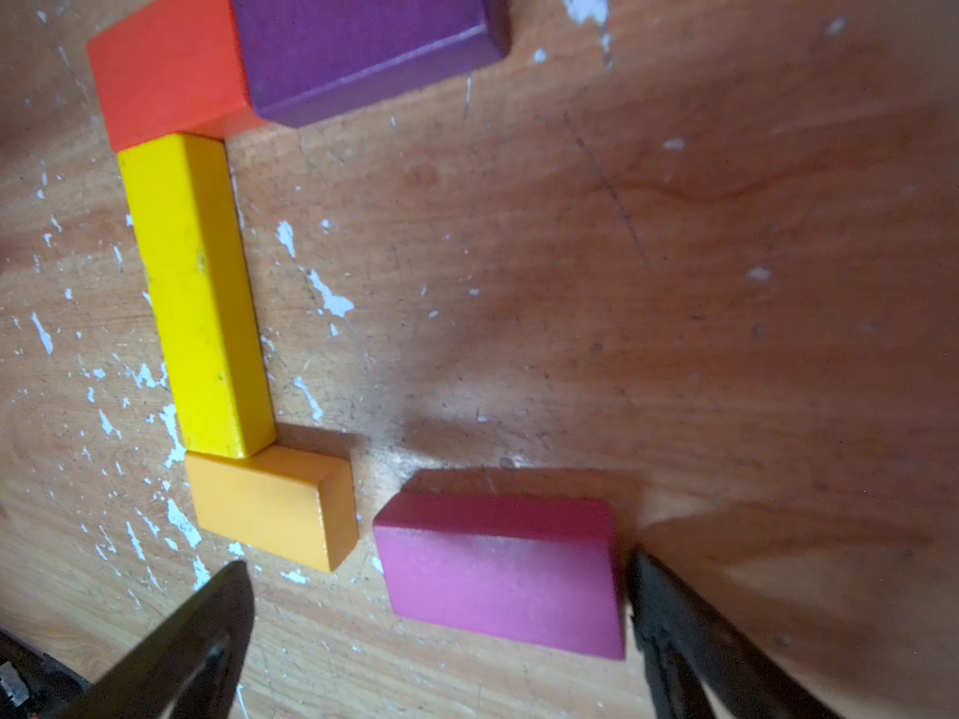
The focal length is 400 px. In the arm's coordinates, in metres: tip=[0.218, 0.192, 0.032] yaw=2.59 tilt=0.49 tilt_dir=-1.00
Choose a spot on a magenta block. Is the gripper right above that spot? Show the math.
Magenta block: at (500, 573)
Where the gripper would land: (453, 565)
Gap right in the picture ≈ 0.012 m
Gap up in the picture ≈ 0.002 m
Picture right, in the arm's axes = (cos(yaw), sin(yaw)) = (cos(2.59), sin(2.59)) = (-0.852, 0.524)
Picture up, in the arm's axes = (-sin(yaw), cos(yaw)) = (-0.524, -0.852)
Move = gap right × picture right + gap up × picture up = 0.012 × (-0.852, 0.524) + 0.002 × (-0.524, -0.852) = (-0.011, 0.005) m
Target = tip + move = (0.218, 0.192) + (-0.011, 0.005) = (0.207, 0.197) m
Distance to move = √((-0.011)² + 0.005²) = 0.012 m
Lined up (within 0.02 m)? 0.012 < 0.02, so yes
